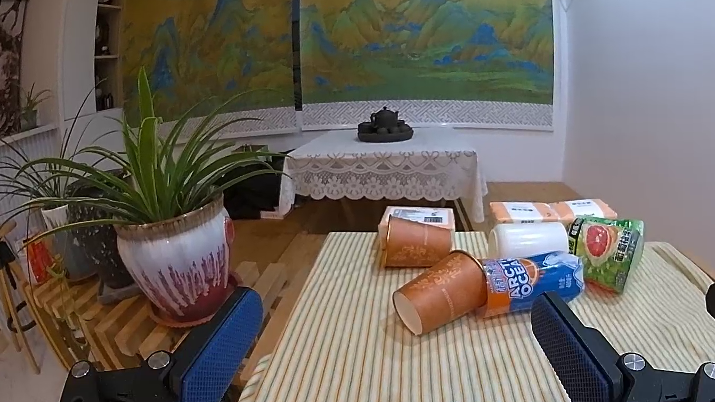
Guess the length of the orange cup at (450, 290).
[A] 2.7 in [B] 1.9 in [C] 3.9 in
C
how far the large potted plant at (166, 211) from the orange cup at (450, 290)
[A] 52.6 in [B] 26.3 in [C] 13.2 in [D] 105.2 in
C
